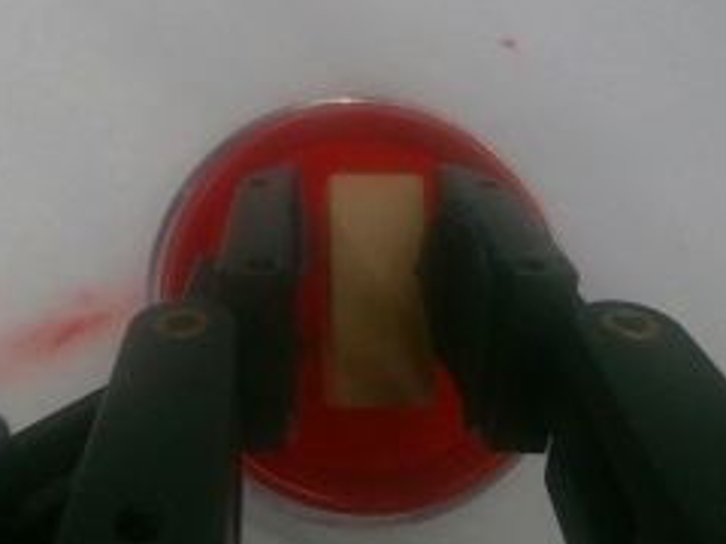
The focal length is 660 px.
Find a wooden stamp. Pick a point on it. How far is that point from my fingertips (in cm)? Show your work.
Where the fingertips would meet: at (365, 240), depth ~ 11.2 cm
Wooden stamp: at (376, 288), depth ~ 9.3 cm
Forward = object depth - fingertip depth = 9.3 - 11.2 = -1.9 cm
Right of the fingertips ~ 0.0 cm
Down from the fingertips ~ 0.6 cm
Straight-line distance = sqrt(forward**2 + right**2 + down**2) = sqrt((-1.9)**2 + 0.0**2 + 0.6**2) = 2.0 cm
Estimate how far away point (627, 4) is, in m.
0.16
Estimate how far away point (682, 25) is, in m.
0.16
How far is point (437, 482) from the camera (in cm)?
11.4
